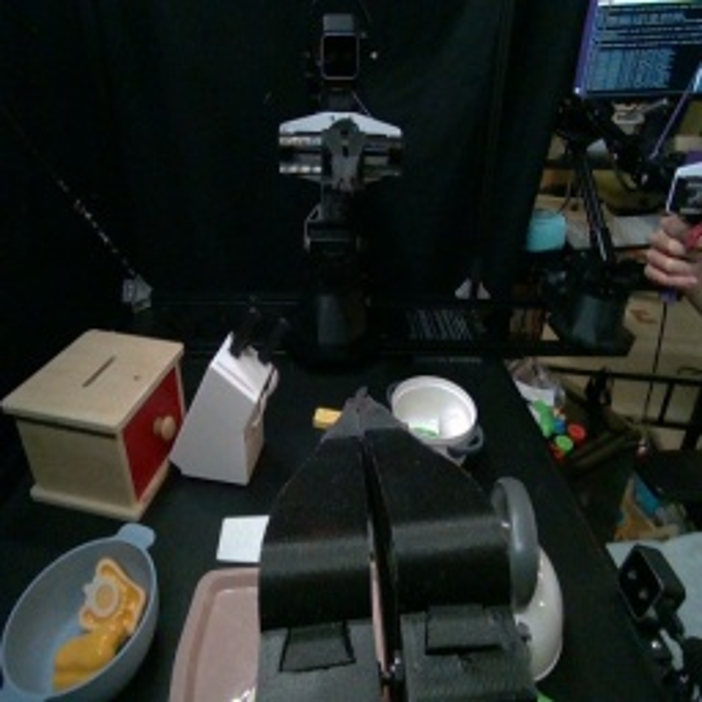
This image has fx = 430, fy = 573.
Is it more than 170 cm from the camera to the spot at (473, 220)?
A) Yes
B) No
B)
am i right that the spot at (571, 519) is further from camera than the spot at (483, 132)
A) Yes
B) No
B)
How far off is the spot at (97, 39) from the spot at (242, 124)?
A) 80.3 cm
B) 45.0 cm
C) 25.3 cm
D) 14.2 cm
C)
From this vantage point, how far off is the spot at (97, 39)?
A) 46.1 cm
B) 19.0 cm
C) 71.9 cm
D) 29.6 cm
C)
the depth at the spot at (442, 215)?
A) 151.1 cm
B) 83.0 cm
B)
